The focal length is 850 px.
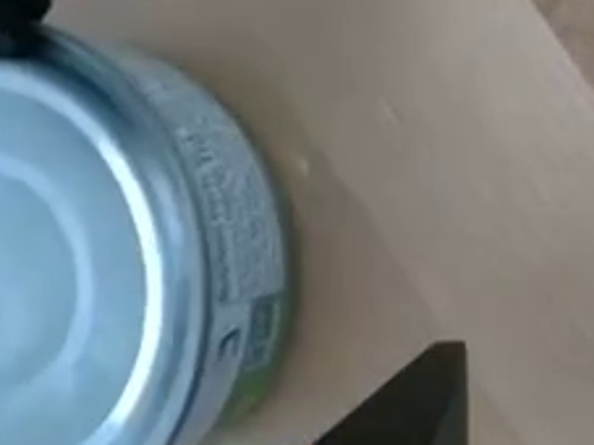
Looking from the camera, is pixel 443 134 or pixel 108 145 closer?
pixel 108 145

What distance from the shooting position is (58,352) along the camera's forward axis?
0.428 ft

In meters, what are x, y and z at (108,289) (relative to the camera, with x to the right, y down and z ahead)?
(-0.025, 0.009, 0.127)

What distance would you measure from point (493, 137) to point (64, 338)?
75mm

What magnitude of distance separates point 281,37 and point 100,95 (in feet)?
0.15

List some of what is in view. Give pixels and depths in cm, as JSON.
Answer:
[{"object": "tin", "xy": [3, 325], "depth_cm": 13.5}]

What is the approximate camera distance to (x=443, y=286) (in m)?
0.15

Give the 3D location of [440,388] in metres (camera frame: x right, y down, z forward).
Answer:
(0.015, 0.017, 0.087)

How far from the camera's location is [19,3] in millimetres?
132

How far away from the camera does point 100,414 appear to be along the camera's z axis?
12.8 centimetres

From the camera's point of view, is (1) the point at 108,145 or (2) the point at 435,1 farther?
(2) the point at 435,1

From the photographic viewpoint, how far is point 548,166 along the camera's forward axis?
0.471 ft

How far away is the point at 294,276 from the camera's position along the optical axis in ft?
0.54

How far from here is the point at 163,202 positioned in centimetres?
12.4

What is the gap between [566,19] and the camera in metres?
0.14

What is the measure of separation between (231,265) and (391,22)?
54 mm

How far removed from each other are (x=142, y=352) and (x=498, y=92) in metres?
0.07
